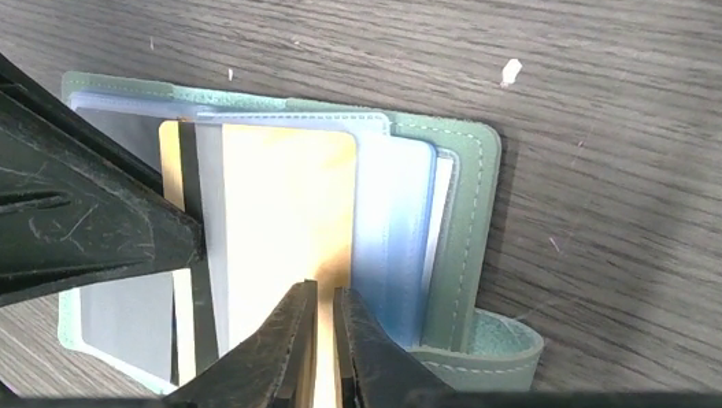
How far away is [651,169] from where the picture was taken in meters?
0.12

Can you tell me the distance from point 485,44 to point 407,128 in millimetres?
25

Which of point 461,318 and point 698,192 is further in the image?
point 461,318

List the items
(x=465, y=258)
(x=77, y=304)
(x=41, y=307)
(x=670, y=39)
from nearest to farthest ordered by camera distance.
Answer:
1. (x=670, y=39)
2. (x=465, y=258)
3. (x=77, y=304)
4. (x=41, y=307)

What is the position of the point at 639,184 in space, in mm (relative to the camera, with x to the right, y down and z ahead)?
(54, -4, 118)

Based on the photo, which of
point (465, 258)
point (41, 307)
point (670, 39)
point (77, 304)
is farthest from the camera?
point (41, 307)

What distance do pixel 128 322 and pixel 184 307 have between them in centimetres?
3.5

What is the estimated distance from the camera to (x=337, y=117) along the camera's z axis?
5.76 inches

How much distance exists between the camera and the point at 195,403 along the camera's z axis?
7.4 centimetres

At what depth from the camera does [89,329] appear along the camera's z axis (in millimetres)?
205

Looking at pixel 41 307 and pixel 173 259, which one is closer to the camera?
pixel 173 259

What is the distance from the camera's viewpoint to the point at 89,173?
0.459ft

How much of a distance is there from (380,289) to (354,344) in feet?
0.14

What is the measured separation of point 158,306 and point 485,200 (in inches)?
4.32

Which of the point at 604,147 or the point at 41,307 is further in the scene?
the point at 41,307

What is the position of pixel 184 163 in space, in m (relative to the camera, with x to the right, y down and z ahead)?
(-0.047, -0.011, 0.156)

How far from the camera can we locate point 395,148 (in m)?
0.14

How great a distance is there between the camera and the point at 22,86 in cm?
14.4

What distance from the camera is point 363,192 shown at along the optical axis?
143 millimetres

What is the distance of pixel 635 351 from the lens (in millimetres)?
122

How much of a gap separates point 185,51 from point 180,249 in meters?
0.06

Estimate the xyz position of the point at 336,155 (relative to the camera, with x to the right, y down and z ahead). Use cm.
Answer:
(-0.6, -1.2, 14.4)

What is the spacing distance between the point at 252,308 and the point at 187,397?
8.5cm
